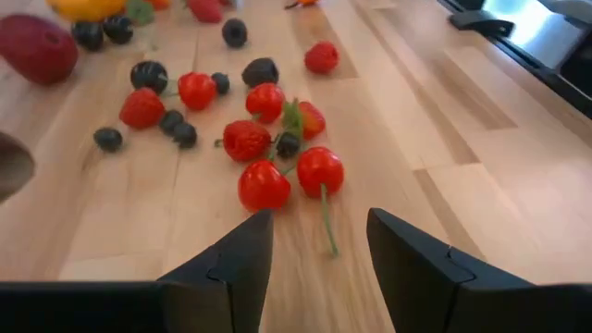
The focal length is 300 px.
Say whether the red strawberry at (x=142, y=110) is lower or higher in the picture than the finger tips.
Higher

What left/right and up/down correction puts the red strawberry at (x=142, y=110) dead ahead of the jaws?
Left 10.6 cm, up 2.7 cm

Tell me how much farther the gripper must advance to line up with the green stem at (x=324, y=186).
3.8 cm

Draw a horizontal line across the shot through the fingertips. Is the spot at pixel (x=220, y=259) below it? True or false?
True

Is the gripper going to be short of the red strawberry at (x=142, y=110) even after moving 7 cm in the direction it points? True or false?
True

